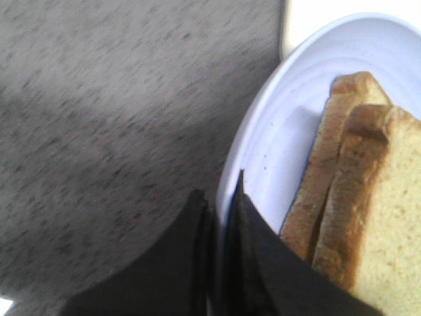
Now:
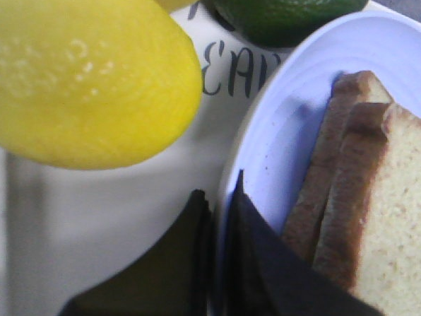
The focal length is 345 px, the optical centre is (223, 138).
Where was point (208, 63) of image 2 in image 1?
out of view
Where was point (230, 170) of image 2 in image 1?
moved
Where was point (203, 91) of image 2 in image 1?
out of view
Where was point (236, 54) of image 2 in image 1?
out of view
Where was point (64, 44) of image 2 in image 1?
out of view
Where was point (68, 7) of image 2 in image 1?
out of view
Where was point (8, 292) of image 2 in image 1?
out of view
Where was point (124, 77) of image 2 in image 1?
out of view
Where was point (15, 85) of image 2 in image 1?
out of view
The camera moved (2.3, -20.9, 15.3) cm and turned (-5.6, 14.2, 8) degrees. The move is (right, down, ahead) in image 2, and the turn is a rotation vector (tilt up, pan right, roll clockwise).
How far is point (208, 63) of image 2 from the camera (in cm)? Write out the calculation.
Same point in image 1: out of view, so can't triangulate
Depth ≈ 17.9 cm
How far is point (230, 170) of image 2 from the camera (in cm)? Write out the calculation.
Same point in image 1: it moved, so can't triangulate
Depth ≈ 11.4 cm
